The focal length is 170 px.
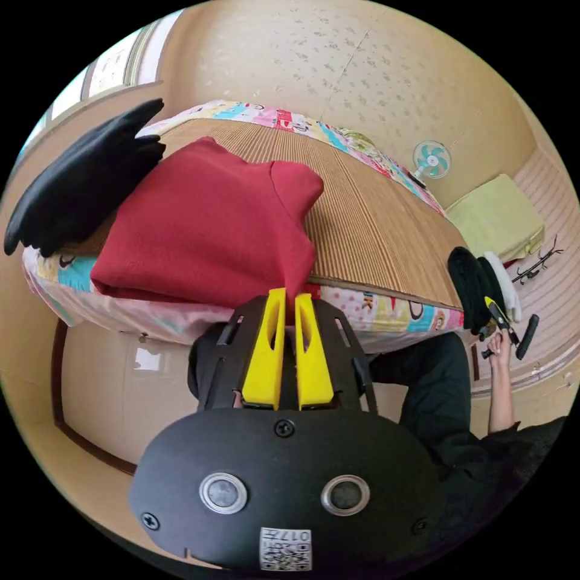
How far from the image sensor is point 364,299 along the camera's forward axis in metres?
0.374

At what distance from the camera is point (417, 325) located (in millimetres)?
466

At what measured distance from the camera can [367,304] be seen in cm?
37.8

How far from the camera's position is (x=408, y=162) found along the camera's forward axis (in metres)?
1.473

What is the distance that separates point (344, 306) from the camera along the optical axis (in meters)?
0.344

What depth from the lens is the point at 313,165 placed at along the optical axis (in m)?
0.599

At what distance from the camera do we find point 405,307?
43.5 cm

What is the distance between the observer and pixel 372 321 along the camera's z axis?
15.24 inches

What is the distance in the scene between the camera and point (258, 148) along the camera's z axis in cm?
52.9
